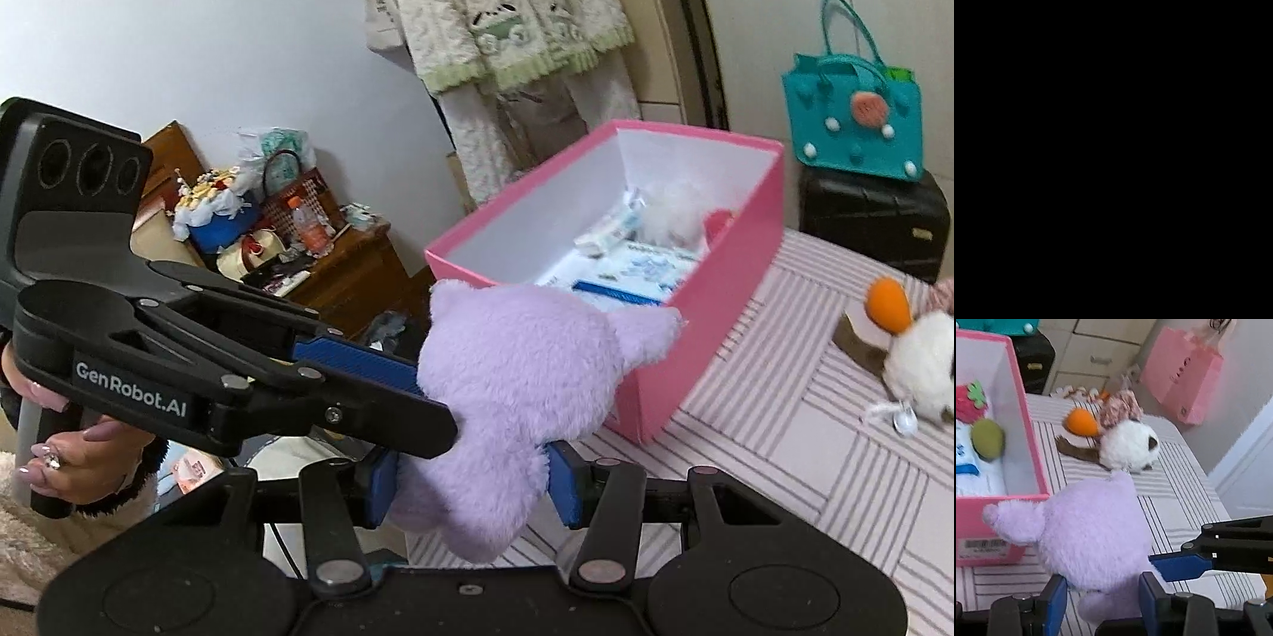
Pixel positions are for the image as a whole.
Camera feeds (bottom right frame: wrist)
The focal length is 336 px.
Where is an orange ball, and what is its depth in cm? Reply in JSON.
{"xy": [1081, 420], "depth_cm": 48.8}
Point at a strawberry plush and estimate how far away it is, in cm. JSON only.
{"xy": [966, 402], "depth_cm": 40.1}
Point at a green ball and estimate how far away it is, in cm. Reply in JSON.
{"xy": [987, 439], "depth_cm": 38.0}
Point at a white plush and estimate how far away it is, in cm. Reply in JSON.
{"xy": [1128, 446], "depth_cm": 44.7}
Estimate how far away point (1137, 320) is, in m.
1.218
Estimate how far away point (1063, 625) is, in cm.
30.6
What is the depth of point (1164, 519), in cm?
46.5
